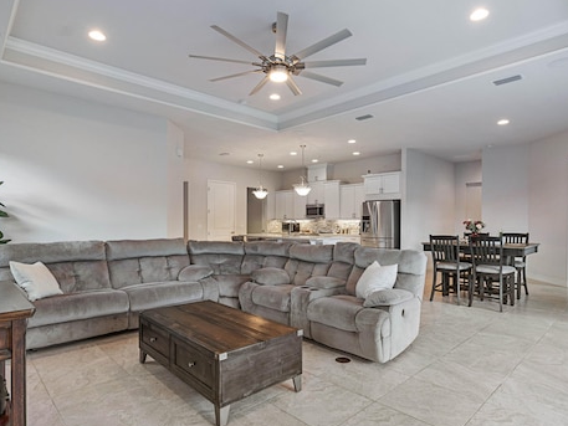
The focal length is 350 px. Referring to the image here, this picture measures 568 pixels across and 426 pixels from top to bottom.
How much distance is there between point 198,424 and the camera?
2093 mm

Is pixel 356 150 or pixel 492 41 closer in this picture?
pixel 492 41

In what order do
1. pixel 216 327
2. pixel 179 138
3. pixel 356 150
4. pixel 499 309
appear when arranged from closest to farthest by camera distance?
pixel 216 327 < pixel 499 309 < pixel 179 138 < pixel 356 150

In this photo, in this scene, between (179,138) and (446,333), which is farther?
(179,138)

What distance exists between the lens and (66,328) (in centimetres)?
337

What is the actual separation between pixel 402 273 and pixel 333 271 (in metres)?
0.82

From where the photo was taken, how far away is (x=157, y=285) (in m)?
4.22

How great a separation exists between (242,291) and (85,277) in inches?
71.4

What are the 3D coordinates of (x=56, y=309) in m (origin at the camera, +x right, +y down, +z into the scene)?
(-2.15, 0.92, 3.31)

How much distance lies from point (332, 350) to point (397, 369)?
0.65 meters

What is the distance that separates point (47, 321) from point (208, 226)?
19.2 ft

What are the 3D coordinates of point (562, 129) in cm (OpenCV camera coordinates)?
(492, -145, 631)

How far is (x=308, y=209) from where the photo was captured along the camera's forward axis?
956 centimetres

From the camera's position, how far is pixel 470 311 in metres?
4.68

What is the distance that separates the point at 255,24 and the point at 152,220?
332cm

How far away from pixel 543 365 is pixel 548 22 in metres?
3.06

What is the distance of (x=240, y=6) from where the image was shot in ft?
10.2

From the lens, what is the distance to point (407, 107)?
4.97 meters

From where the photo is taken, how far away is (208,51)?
12.8 ft

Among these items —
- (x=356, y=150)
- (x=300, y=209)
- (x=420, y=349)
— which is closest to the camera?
(x=420, y=349)

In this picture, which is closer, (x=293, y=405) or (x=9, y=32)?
(x=293, y=405)

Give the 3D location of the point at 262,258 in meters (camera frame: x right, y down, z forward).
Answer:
(-0.30, 0.67, 5.03)

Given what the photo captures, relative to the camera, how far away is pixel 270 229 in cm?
1050
